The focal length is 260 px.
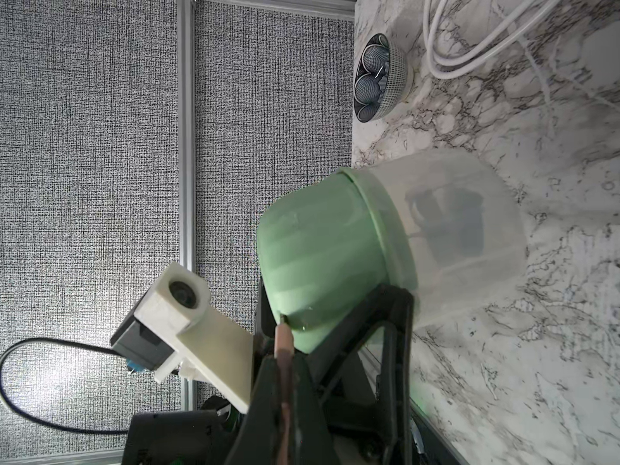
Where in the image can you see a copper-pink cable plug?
(283, 334)

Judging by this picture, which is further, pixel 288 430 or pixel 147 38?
pixel 147 38

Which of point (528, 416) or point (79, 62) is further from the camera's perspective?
point (79, 62)

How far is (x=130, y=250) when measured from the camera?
580 millimetres

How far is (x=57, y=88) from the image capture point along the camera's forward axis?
0.52 m

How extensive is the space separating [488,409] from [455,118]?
0.31m

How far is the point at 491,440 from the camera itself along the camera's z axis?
11.73 inches

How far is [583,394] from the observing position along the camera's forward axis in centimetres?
22.4

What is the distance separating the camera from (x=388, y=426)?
117 millimetres

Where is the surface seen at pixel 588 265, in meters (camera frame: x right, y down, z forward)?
(0.207, 0.023, 0.219)

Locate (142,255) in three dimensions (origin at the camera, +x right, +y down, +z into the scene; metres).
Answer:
(-0.406, 0.050, 0.587)

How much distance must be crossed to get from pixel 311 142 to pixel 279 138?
8.3cm

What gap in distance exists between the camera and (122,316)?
58.7cm

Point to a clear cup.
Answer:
[461,226]

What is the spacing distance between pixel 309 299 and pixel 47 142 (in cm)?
74.8

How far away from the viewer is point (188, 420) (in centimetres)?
18.0

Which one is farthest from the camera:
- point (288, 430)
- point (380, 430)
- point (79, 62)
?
point (79, 62)

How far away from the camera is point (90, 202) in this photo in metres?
0.55

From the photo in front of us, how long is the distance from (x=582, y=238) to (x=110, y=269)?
2.527 feet
